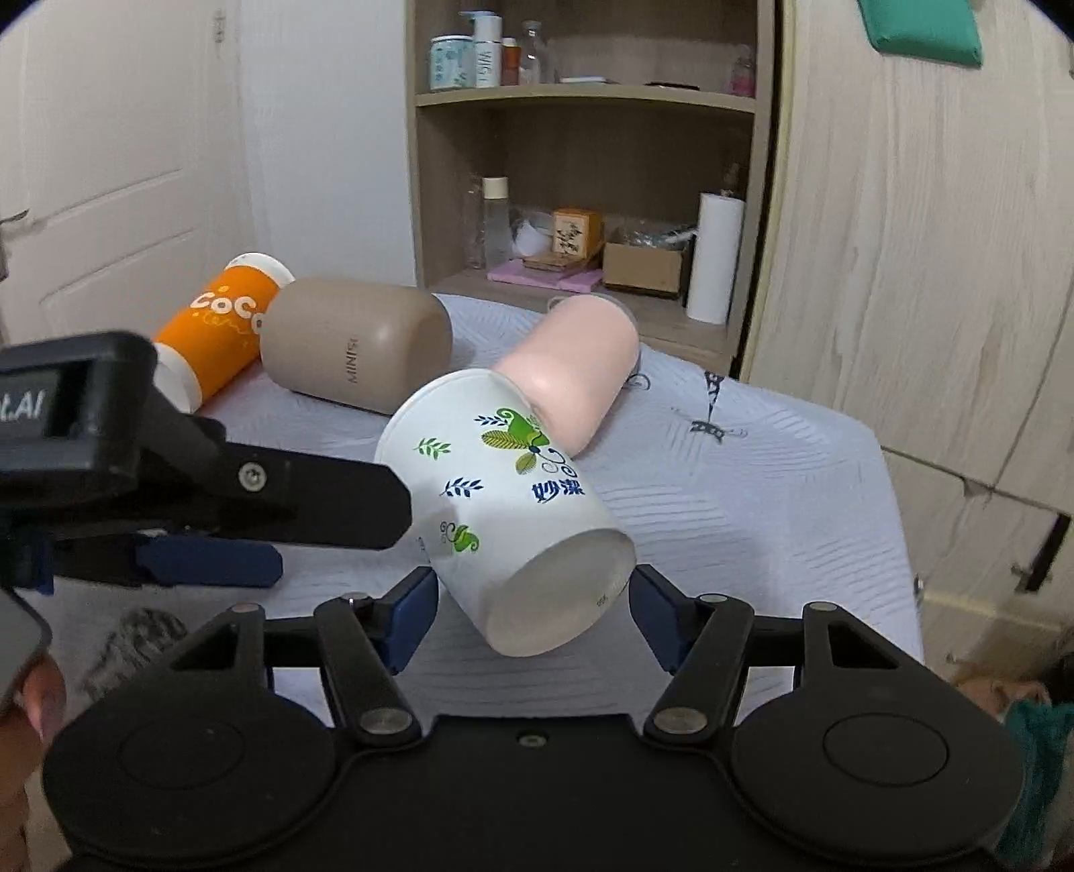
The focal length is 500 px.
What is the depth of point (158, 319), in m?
1.04
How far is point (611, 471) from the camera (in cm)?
24.7
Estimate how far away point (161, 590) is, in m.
0.17
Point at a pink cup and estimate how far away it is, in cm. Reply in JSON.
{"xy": [572, 364], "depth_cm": 22.7}
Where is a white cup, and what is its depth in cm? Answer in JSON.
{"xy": [527, 549], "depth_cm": 11.4}
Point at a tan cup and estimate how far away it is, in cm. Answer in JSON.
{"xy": [341, 340], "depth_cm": 24.7}
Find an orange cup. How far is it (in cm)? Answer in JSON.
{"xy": [214, 337], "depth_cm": 27.9}
